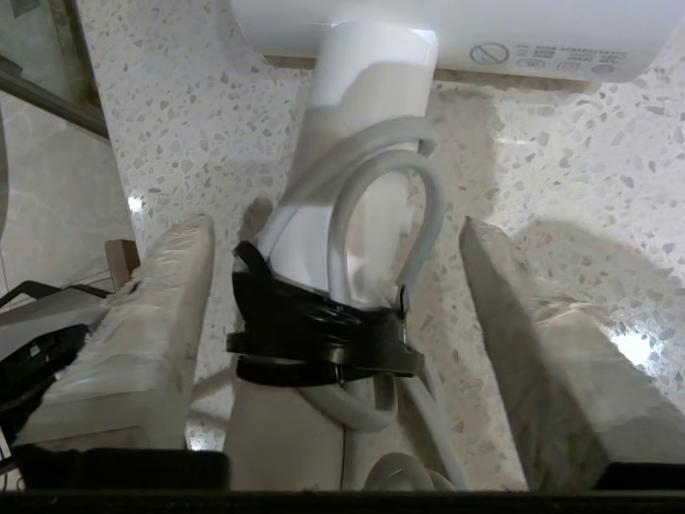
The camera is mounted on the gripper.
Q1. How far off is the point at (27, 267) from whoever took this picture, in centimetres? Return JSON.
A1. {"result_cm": 107.5}

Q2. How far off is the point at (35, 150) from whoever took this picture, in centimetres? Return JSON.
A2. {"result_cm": 110.8}

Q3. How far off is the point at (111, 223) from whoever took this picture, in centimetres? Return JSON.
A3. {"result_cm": 106.4}

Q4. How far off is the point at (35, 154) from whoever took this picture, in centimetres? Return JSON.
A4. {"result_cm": 110.7}

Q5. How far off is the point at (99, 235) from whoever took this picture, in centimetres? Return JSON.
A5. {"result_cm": 106.2}

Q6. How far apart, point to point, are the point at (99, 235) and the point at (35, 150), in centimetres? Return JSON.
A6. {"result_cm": 30.3}

